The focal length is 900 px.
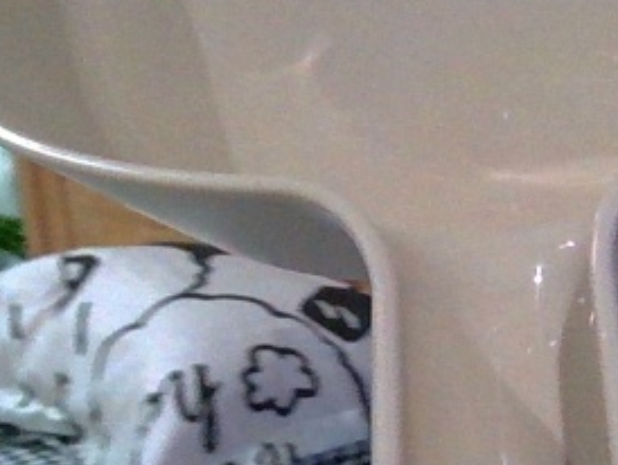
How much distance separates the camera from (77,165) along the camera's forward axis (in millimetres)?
122

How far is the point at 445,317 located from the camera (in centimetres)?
10.6

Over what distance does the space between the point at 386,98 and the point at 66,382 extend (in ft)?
2.179

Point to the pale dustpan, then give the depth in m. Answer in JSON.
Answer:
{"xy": [472, 37], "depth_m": 0.186}

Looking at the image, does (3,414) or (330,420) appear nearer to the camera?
(330,420)

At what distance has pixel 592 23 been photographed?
0.178 metres

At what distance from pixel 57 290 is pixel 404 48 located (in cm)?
70.2

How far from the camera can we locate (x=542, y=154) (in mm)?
169

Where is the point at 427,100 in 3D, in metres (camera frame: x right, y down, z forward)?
(0.024, -0.026, 0.185)

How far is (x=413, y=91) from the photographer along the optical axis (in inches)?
7.35

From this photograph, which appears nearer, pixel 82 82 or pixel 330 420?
pixel 82 82

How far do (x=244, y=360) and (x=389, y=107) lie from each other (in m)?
0.510

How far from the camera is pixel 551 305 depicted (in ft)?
0.344

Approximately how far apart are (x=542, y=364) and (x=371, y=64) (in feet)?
0.345

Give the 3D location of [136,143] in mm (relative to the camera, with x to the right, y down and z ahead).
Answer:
(-36, -18, 199)

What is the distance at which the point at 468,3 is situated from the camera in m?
0.189

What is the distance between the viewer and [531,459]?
95 millimetres

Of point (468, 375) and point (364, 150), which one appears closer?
point (468, 375)
